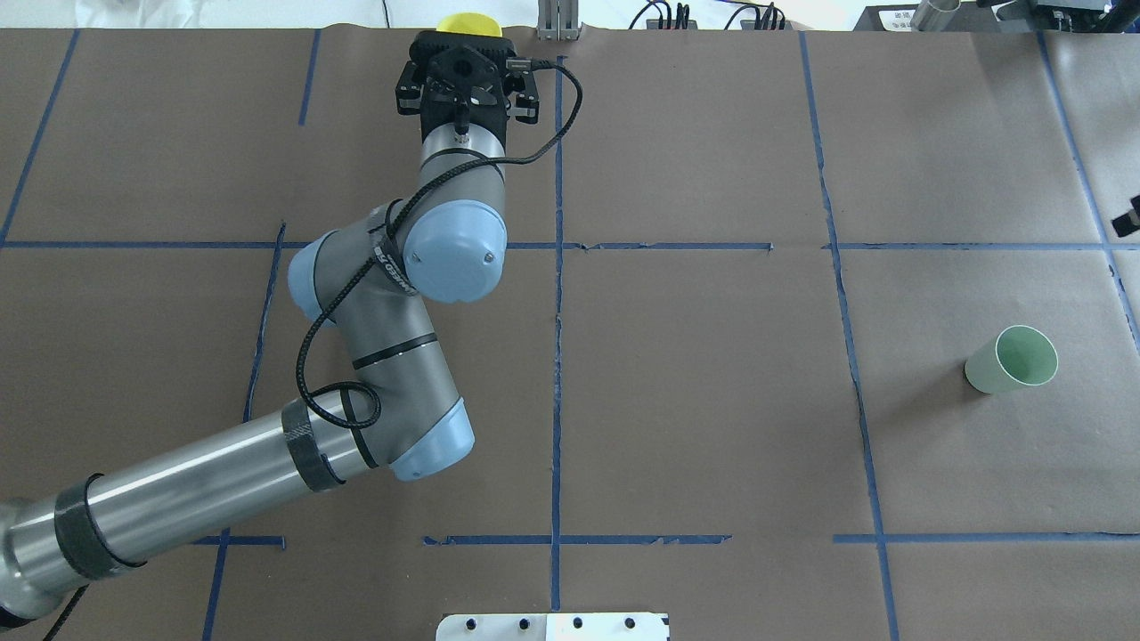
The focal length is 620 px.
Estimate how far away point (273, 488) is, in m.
0.495
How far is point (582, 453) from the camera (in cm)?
79.2
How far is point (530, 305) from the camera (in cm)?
86.4
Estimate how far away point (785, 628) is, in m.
0.723
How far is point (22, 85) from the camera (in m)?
0.983
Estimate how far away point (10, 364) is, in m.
0.824
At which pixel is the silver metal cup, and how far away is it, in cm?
(925, 18), 107.9 cm
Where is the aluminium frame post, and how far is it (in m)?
(558, 20), 0.993 m
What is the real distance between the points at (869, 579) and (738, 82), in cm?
74.4
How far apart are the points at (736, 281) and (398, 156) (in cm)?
53.8
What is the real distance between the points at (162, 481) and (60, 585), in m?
0.103
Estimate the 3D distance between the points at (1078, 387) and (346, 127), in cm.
110.5
